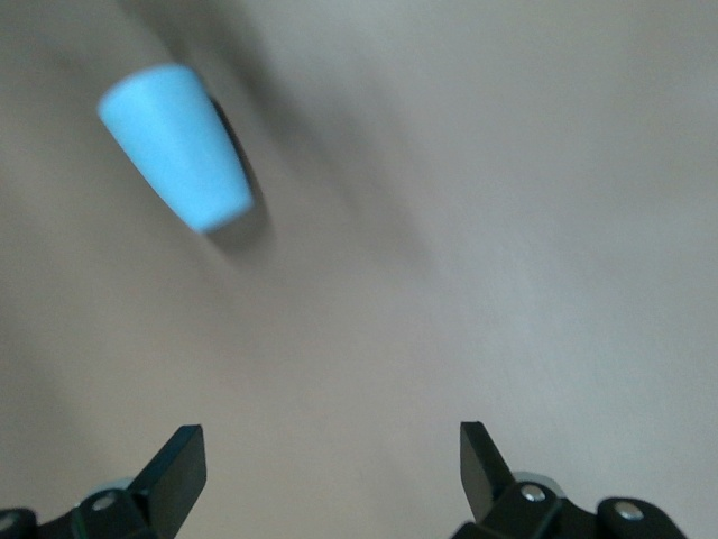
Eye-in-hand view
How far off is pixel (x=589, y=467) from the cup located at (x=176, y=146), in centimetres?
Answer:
41.2
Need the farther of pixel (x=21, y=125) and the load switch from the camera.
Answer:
Load switch not visible.
